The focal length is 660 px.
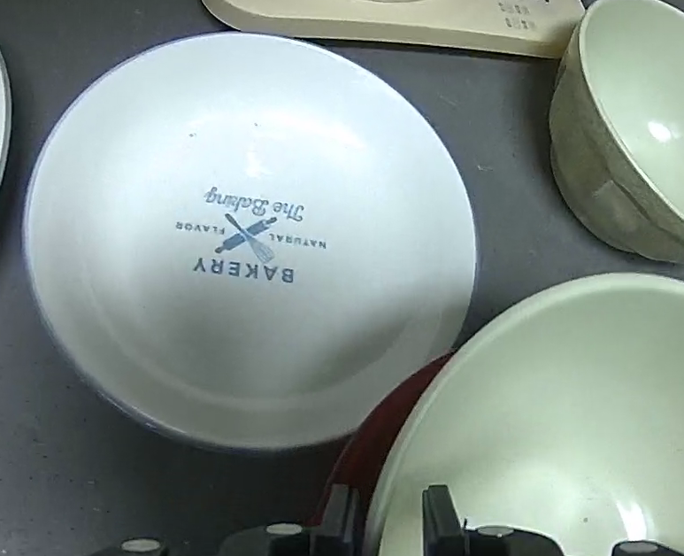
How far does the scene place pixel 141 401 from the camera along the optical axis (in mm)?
201

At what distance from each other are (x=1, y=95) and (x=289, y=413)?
0.160m

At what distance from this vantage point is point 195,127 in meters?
0.260

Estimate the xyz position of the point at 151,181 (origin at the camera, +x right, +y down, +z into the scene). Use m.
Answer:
(-0.074, -0.038, 0.249)

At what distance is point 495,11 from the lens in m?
0.320

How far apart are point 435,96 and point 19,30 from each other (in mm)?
205

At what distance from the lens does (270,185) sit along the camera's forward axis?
0.266 meters

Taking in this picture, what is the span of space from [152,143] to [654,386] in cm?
20.0

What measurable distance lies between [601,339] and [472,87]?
194 mm

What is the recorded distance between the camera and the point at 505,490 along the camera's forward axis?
19.2 centimetres

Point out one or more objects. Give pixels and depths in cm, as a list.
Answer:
- smaller pale green bowl [676, 135]: 33.2 cm
- large pale green bowl [623, 462]: 19.3 cm

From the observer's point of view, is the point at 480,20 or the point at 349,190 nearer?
the point at 349,190

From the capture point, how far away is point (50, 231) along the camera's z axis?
211 millimetres

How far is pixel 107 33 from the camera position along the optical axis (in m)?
0.279

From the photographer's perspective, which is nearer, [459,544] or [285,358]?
[459,544]

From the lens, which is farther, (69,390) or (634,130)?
(634,130)

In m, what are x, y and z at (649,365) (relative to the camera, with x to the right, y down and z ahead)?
(0.089, 0.024, 0.177)

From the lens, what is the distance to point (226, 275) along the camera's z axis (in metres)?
0.247
